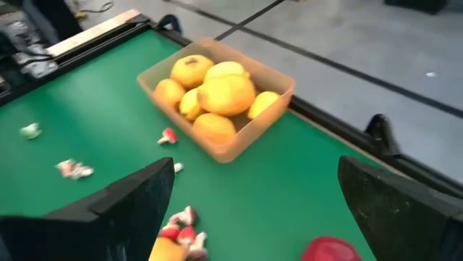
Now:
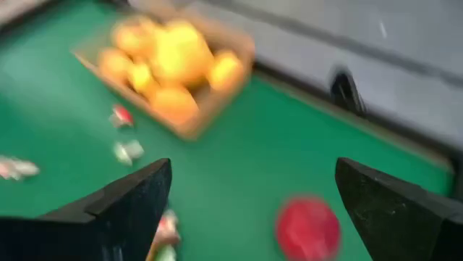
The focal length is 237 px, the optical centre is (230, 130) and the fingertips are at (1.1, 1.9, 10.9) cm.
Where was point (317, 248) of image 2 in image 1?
out of view
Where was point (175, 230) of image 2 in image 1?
[204, 248]
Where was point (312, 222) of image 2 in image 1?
[337, 259]
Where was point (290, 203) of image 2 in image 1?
[316, 238]
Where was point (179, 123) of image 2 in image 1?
[215, 145]
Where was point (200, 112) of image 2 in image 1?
[237, 137]
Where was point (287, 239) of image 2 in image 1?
out of view
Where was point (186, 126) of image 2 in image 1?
[222, 149]
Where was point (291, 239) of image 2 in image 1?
out of view
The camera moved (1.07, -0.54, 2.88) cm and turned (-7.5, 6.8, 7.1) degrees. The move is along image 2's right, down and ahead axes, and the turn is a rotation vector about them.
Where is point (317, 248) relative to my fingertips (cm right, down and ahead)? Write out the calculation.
Same point in image 1: out of view, so can't triangulate
Depth ≈ 23.5 cm
Right of the camera = (x − centre x) × depth / focal length = (317 − 230) × 23.5 / 237 = 8.6 cm
Down from the camera = (y − centre y) × depth / focal length = (248 − 130) × 23.5 / 237 = 11.7 cm
From the fingertips = (right, down, depth) − fingertips = (8.6, 11.7, 23.5) − (1.1, 1.9, 10.9) = (7.5, 9.8, 12.6) cm
Between the fingers? no
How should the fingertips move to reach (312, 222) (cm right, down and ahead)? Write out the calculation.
Same point in image 1: (337, 259)
Lens distortion: small, but there's too little parallax to triangulate reliably
Depth ≈ 24.0 cm
Right of the camera = (x − centre x) × depth / focal length = (312 − 230) × 24.0 / 237 = 8.3 cm
Down from the camera = (y − centre y) × depth / focal length = (222 − 130) × 24.0 / 237 = 9.3 cm
From the fingertips = (right, down, depth) − fingertips = (8.3, 9.3, 24.0) − (1.1, 1.9, 10.9) = (7.2, 7.4, 13.1) cm
Between the fingers? no
